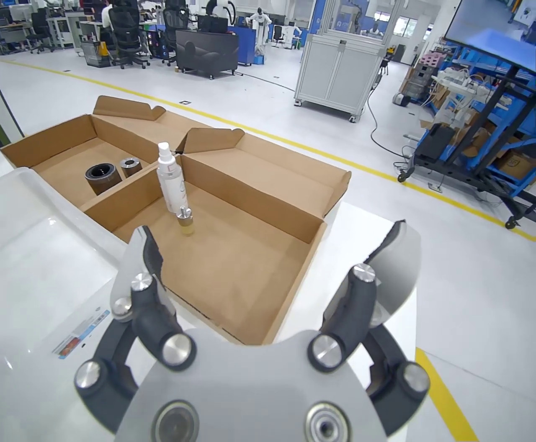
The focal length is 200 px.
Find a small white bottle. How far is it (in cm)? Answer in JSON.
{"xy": [170, 172], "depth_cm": 32.8}
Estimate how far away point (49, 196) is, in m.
0.300
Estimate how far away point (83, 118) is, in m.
0.498
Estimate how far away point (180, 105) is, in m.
2.356
